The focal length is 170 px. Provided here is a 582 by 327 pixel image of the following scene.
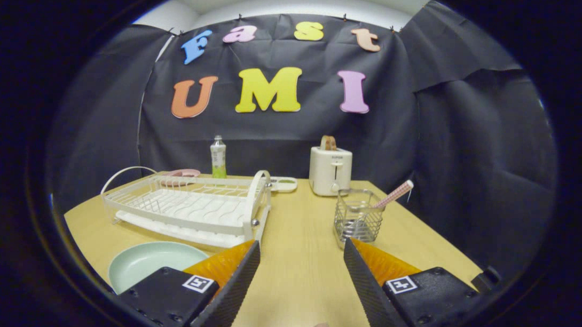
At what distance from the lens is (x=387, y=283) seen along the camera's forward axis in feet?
0.182

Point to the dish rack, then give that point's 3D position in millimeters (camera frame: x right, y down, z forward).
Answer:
(188, 208), at (-281, 132, 391)

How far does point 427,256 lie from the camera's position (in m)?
0.190

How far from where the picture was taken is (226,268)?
0.088 meters

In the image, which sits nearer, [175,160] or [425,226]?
[425,226]

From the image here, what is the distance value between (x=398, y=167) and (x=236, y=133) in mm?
927

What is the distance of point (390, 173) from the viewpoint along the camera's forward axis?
0.854 m

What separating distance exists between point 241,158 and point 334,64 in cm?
81.8

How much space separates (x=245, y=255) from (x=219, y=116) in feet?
3.087

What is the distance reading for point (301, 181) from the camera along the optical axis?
0.749m

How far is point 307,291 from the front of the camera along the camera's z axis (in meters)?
0.162

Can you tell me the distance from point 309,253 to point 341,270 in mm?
72

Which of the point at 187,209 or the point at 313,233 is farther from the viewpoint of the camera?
the point at 187,209

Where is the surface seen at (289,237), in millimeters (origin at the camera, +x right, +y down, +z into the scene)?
(-5, 172, 322)

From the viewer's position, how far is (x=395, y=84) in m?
0.788

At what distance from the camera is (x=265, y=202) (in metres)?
0.470

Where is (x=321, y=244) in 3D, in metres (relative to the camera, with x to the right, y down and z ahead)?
(0.056, 0.176, 0.288)

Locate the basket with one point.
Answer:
(357,216)

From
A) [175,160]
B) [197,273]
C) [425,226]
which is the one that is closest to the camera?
[197,273]
